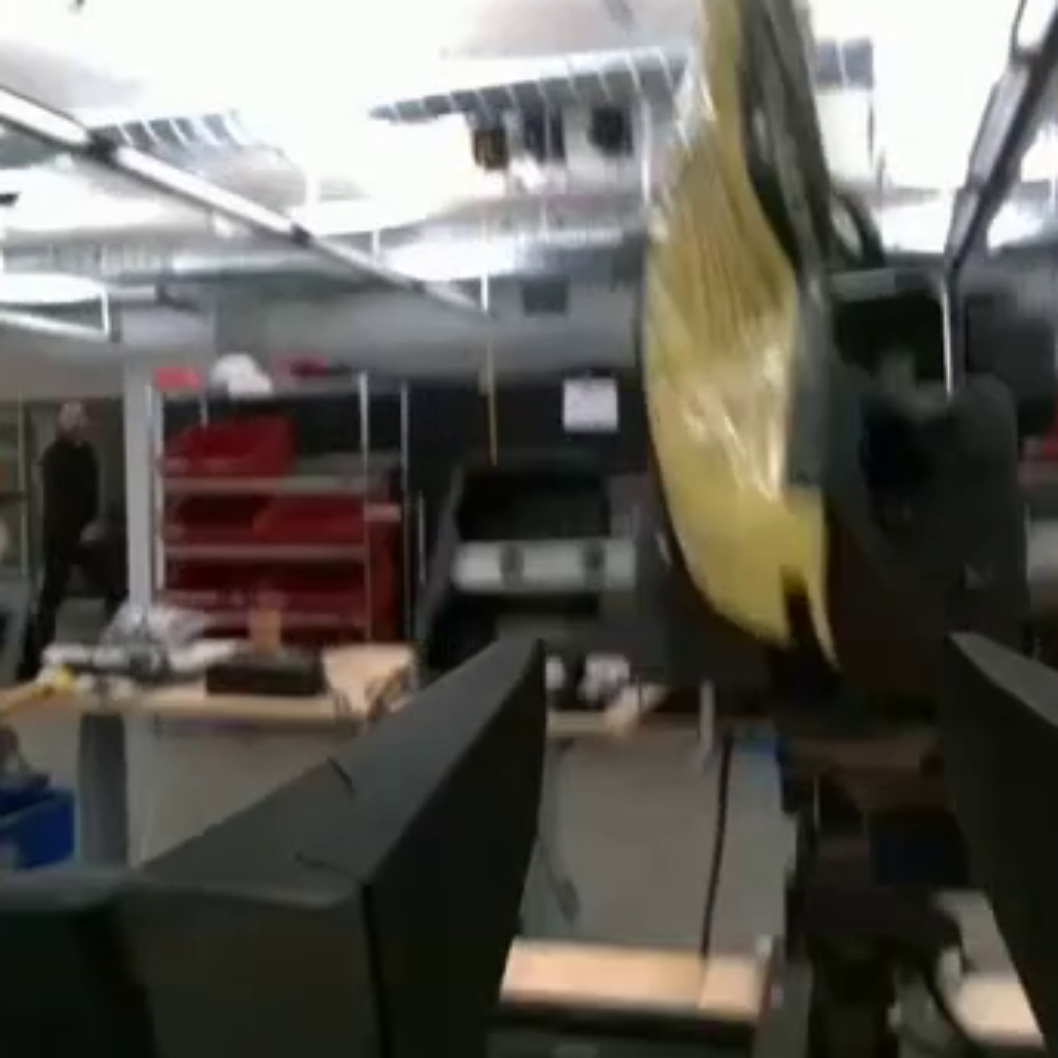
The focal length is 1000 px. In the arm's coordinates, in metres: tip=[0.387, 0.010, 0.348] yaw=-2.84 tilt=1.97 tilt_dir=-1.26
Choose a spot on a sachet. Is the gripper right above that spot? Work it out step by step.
Sachet: at (723, 350)
Spot straight below the gripper: (748, 685)
Offset right in the picture ≈ -0.002 m
Offset up in the picture ≈ 0.021 m
Picture right, in the arm's axes = (cos(yaw), sin(yaw)) = (cos(-2.84), sin(-2.84)) = (-0.955, -0.297)
Picture up, in the arm's axes = (-sin(yaw), cos(yaw)) = (0.297, -0.955)
Move = offset right × picture right + offset up × picture up = -0.002 × (-0.955, -0.297) + 0.021 × (0.297, -0.955) = (0.008, -0.019) m
New position = tip + move = (0.387, 0.010) + (0.008, -0.019) = (0.395, -0.009) m
Length of the move = √(0.008² + (-0.019)²) = 0.021 m
Lined up (within 0.02 m)? 0.021 ≥ 0.02, so no
